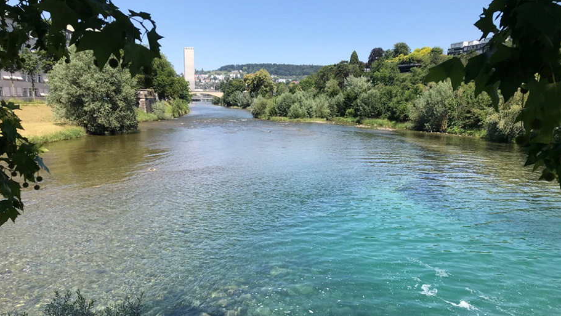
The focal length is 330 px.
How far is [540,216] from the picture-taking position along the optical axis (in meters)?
13.8

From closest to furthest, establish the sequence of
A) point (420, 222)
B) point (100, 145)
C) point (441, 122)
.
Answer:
1. point (420, 222)
2. point (100, 145)
3. point (441, 122)

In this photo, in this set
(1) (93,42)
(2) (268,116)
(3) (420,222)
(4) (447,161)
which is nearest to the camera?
(1) (93,42)

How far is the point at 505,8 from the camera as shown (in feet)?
5.95

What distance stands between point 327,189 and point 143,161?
49.3ft

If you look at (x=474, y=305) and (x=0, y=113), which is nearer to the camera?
(x=0, y=113)

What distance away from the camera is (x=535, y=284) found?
28.7ft

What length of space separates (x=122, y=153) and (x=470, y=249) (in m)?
26.9

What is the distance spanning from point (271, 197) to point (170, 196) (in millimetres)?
5092

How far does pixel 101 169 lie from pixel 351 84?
67.1 meters

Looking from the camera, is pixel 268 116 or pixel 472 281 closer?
pixel 472 281

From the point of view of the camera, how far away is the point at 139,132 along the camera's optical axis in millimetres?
43983

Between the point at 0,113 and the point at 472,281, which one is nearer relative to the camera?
the point at 0,113

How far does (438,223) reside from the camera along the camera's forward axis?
13.1 meters

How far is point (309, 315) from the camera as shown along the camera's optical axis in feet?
23.8

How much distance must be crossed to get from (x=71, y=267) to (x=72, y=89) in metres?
34.2

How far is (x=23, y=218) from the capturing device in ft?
43.2

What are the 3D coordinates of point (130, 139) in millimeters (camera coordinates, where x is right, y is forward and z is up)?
(-17068, 37361, 2108)

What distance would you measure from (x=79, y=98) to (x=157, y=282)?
3694 cm

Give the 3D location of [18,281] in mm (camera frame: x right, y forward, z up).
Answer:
(-6865, 8592, -3231)

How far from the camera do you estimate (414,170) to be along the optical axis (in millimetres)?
23008

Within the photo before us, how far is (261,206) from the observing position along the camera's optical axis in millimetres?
15009

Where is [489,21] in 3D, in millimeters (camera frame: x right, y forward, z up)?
(1260, 1971, 823)
